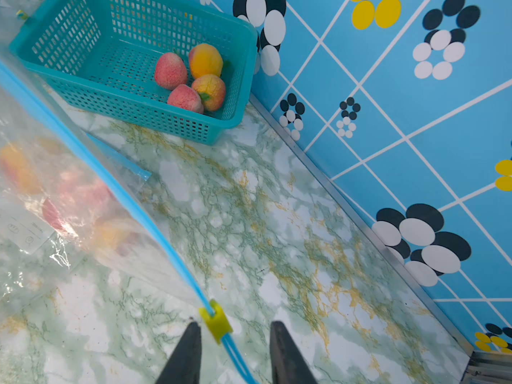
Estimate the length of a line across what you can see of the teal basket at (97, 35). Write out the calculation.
Physical size ≈ 36.5 cm
Edges: (25, 22), (250, 87)
Size in pixels = √((250 - 25)² + (87 - 22)²) = 234 px
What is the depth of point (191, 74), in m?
0.545
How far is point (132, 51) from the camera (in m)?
0.534
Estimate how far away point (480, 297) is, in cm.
40.2
